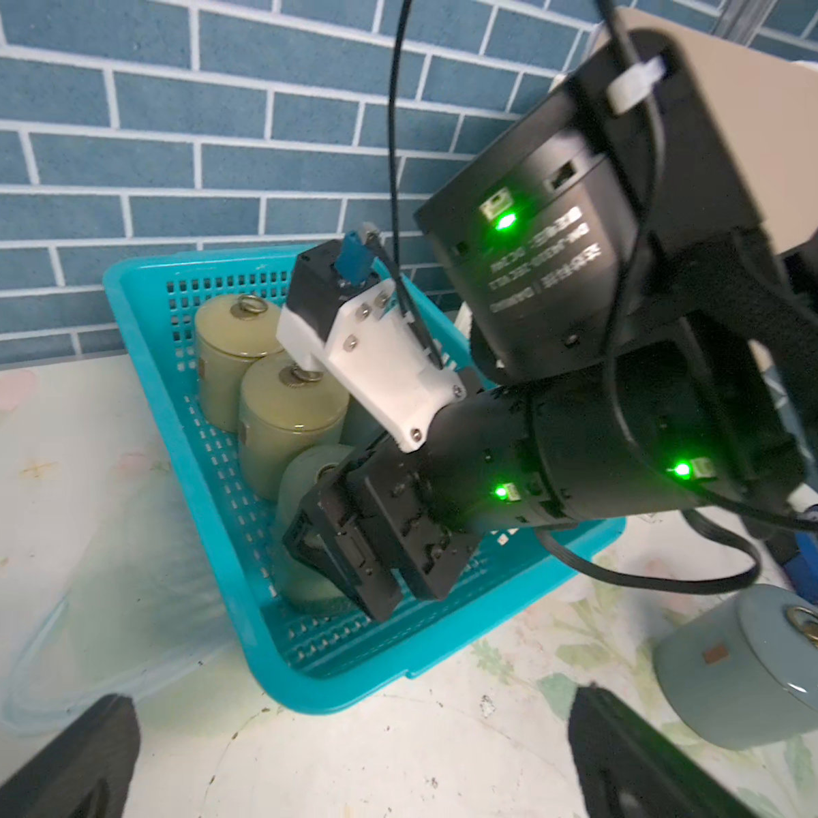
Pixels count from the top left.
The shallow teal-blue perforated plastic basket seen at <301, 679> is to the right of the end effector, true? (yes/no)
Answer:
no
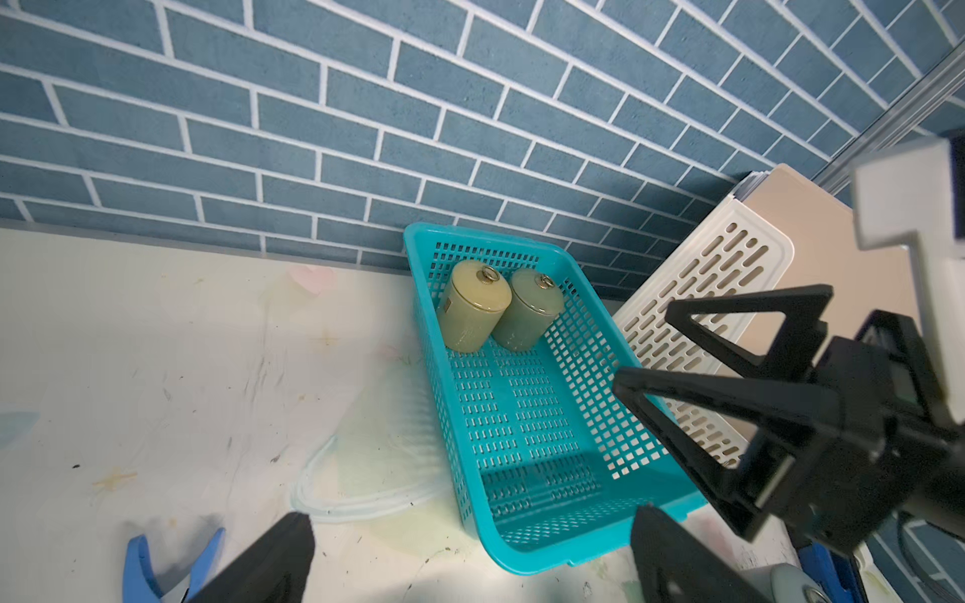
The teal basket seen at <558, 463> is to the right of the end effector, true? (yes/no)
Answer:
yes
